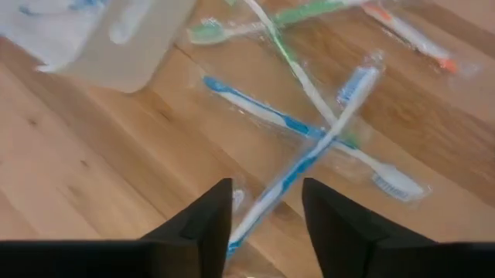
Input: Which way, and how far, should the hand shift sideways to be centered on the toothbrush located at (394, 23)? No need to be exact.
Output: right 102 millimetres
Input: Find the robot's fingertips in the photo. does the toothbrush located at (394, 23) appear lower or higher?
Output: higher
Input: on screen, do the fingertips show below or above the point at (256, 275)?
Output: above
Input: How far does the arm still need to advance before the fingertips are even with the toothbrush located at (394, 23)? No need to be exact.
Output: 115 millimetres
